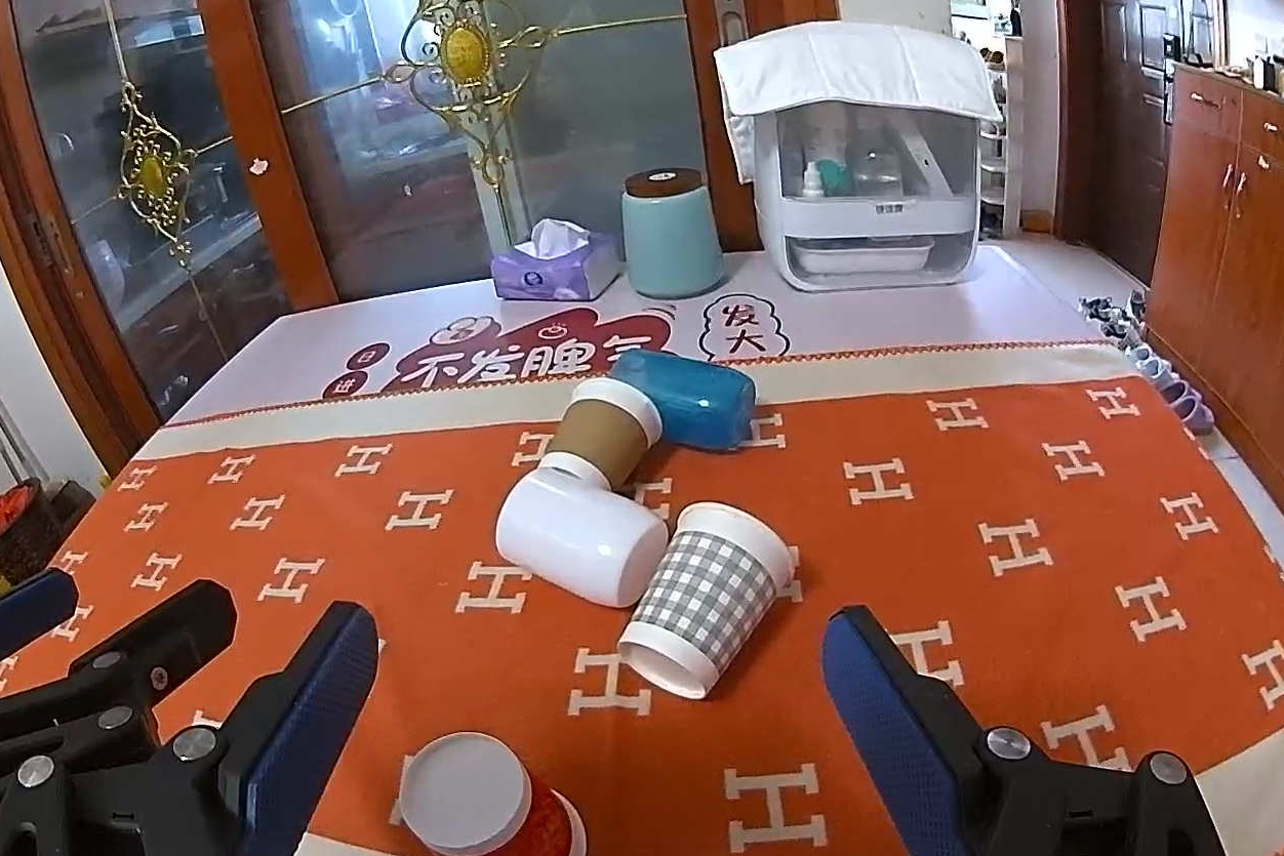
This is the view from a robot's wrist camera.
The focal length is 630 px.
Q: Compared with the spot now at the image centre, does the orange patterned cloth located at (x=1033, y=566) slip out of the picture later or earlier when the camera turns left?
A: earlier
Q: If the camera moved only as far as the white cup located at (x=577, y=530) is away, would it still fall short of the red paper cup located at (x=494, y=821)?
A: no
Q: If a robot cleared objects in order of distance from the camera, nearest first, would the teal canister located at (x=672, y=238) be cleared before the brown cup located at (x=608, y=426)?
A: no
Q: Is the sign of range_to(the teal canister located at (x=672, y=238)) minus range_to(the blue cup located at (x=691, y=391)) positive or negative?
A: positive
